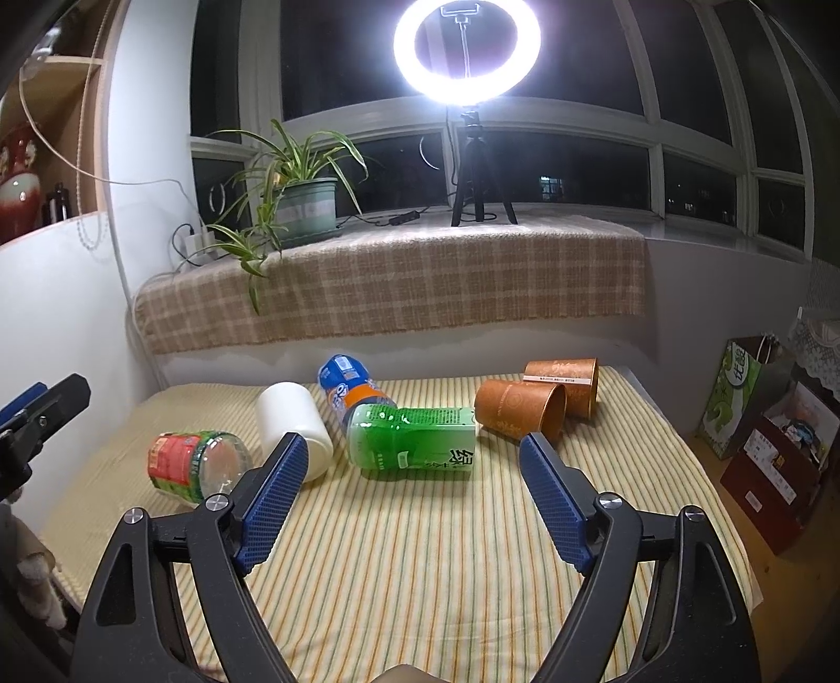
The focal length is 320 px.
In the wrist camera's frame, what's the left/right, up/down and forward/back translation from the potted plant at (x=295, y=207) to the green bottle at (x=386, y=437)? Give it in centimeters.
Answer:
Right 18.1 cm; down 32.3 cm; back 22.1 cm
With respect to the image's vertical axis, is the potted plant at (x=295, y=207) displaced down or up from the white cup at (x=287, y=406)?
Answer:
Up
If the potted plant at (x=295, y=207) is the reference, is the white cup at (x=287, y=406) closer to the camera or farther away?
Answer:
Closer
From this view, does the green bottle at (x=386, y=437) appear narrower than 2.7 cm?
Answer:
No
